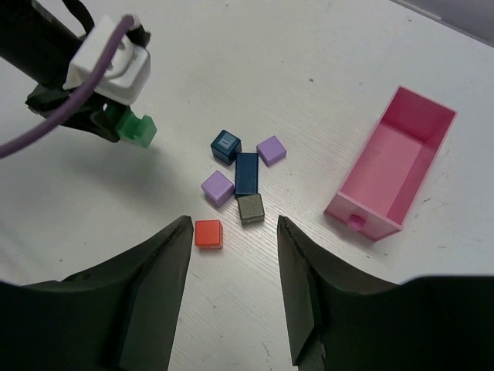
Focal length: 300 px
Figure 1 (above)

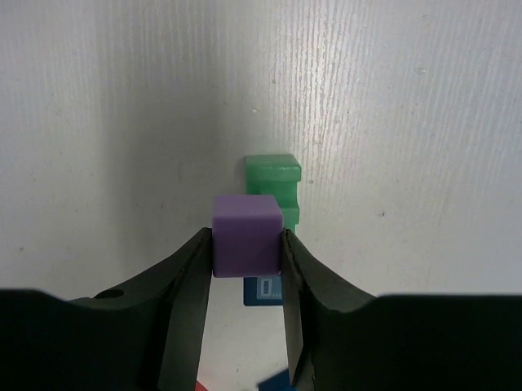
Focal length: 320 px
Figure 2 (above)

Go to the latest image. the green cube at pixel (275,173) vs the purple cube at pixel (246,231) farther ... green cube
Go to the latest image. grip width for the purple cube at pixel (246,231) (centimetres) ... 2.9
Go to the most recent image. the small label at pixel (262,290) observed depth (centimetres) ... 19.3
